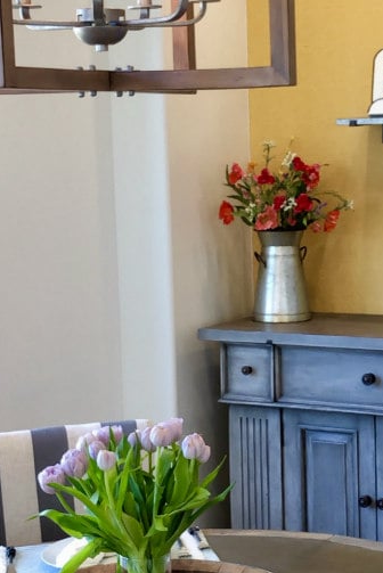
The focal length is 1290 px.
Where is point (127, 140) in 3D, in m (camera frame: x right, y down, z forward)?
(-0.20, -0.46, 4.08)

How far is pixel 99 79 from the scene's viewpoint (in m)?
1.81

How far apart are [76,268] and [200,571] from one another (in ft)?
6.39

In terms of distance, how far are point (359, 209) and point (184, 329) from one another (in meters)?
0.71

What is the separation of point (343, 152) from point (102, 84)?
2.52 meters

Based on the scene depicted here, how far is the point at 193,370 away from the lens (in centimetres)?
412

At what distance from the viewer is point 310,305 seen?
4334mm

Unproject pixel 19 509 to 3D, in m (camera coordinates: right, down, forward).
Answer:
(-0.36, 0.47, 2.79)

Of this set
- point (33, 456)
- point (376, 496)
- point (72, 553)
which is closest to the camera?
point (72, 553)

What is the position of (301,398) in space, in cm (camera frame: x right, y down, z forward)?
(33, 33, 386)

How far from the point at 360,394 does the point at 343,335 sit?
0.59ft

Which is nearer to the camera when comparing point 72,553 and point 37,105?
point 72,553

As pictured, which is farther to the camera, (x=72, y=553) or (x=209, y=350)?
(x=209, y=350)

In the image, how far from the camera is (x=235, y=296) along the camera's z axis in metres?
4.34

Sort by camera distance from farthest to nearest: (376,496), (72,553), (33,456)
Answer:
(376,496)
(33,456)
(72,553)

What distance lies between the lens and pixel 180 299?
407 cm

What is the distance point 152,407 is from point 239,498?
399 mm

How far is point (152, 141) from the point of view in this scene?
4.02 metres

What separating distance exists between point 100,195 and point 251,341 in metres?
0.68

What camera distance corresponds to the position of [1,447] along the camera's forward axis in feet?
9.18

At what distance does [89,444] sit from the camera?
1948mm

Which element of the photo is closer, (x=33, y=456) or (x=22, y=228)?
(x=33, y=456)

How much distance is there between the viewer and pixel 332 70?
166 inches
